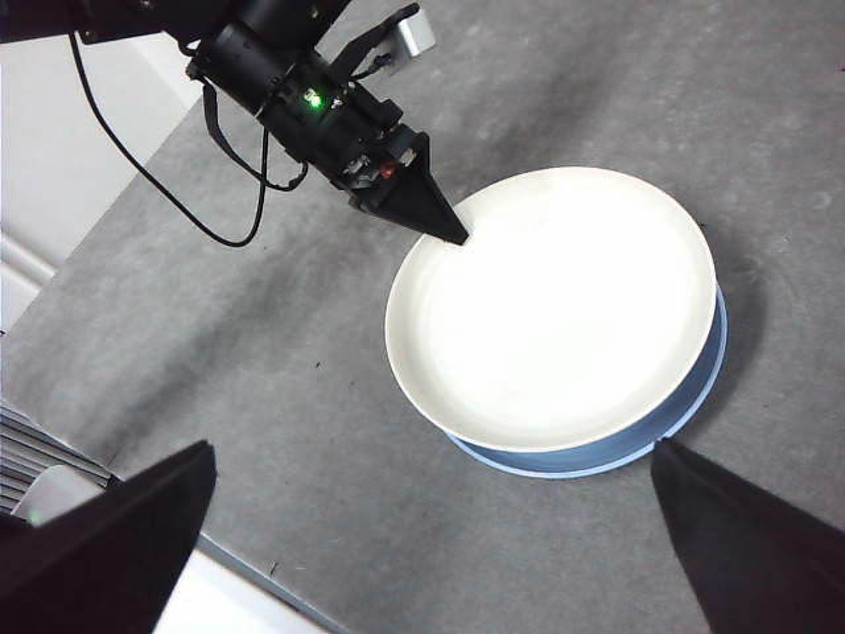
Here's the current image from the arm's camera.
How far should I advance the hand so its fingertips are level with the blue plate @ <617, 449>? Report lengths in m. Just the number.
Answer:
0.179
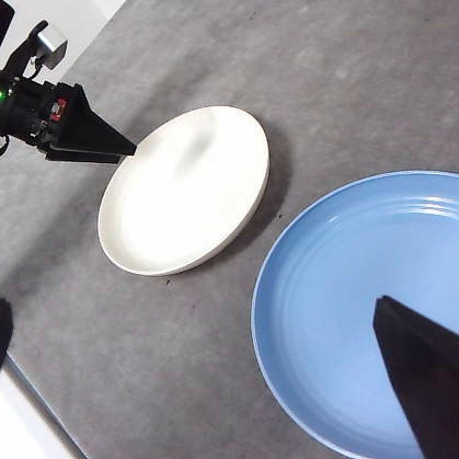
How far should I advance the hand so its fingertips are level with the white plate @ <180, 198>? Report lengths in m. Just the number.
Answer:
0.374
